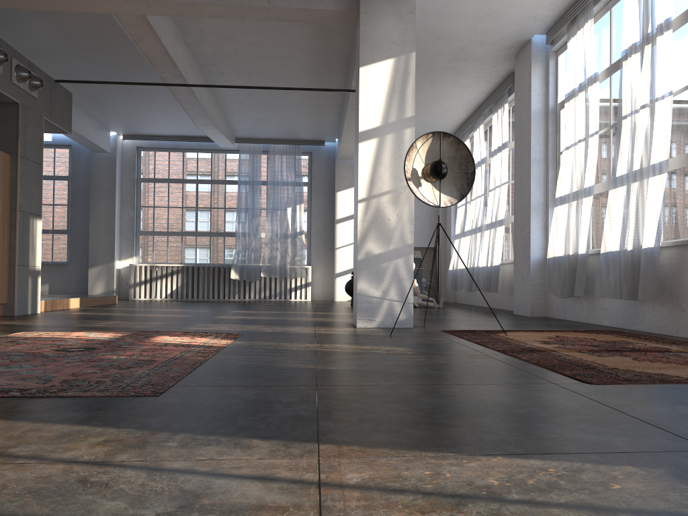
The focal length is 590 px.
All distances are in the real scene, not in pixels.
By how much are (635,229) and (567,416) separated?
427 cm

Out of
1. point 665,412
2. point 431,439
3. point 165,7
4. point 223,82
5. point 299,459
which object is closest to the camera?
point 299,459

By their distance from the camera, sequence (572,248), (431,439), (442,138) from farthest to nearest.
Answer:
(572,248), (442,138), (431,439)

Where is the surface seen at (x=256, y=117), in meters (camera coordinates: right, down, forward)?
(-2.42, -3.28, 12.74)

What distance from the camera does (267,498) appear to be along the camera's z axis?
127 centimetres

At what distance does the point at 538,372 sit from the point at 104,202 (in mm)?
13366

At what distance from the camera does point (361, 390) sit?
2541 mm

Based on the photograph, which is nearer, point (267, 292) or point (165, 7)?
point (165, 7)

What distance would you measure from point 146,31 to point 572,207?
5643 mm

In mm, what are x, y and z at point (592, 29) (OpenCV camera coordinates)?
(2647, -2873, 7071)

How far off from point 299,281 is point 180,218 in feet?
10.9

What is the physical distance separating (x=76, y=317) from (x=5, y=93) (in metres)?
2.86

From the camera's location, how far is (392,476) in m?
1.42

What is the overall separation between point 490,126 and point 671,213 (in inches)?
268

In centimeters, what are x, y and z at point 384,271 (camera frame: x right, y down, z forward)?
(16, 0, 615)

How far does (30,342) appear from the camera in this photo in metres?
4.16

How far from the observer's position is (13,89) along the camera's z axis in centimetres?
741

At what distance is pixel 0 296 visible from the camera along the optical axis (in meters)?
7.36

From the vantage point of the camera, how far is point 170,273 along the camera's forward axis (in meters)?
14.3

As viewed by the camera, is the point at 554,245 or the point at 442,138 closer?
the point at 442,138

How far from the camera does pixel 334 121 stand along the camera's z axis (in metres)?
12.9

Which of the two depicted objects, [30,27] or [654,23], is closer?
[654,23]

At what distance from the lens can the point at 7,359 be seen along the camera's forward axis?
3335 mm
